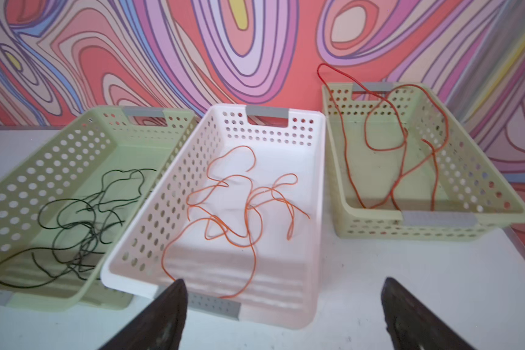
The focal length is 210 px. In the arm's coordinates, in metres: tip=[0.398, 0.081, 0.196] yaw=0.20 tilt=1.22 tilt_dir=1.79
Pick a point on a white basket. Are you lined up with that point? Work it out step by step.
White basket: pixel (277, 299)
Where the gripper would land if it went straight down: (284, 342)
Offset right in the image ≈ -0.008 m
Offset up in the image ≈ 0.038 m
Image right, in the arm's axes = (cos(yaw), sin(yaw)) = (cos(0.20), sin(0.20)) = (0.980, 0.199)
Image up, in the arm's axes = (-sin(yaw), cos(yaw)) = (-0.199, 0.980)
Move = offset right * image right + offset up * image up = -0.008 * (0.980, 0.199) + 0.038 * (-0.199, 0.980) = (-0.015, 0.036) m
Target = tip + move = (0.398, 0.081) + (-0.015, 0.036) = (0.383, 0.117) m
Length of the move = sqrt((-0.015)^2 + 0.036^2) = 0.039 m
Lined up (within 0.02 m)? 0.039 >= 0.02, so no
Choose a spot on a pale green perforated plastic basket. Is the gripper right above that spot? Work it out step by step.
Pale green perforated plastic basket: pixel (479, 202)
Where the gripper would land if it went straight down: (284, 342)
Offset right in the image ≈ 0.274 m
Offset up in the image ≈ 0.136 m
Image right, in the arm's axes = (cos(yaw), sin(yaw)) = (cos(0.20), sin(0.20)) = (0.980, 0.199)
Image up, in the arm's axes = (-sin(yaw), cos(yaw)) = (-0.199, 0.980)
Move = offset right * image right + offset up * image up = 0.274 * (0.980, 0.199) + 0.136 * (-0.199, 0.980) = (0.241, 0.188) m
Target = tip + move = (0.398, 0.081) + (0.241, 0.188) = (0.639, 0.269) m
Length of the move = sqrt(0.241^2 + 0.188^2) = 0.306 m
Lined up (within 0.02 m)? 0.306 >= 0.02, so no
